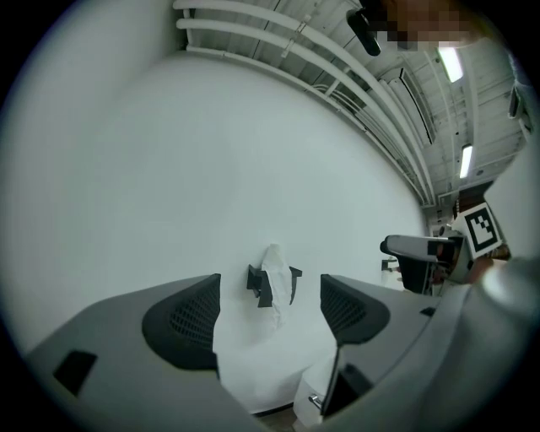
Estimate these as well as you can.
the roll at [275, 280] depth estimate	0.353 m
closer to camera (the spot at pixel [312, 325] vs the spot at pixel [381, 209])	the spot at pixel [312, 325]
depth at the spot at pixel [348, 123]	1.056 m
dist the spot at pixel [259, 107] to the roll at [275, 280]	0.863 m
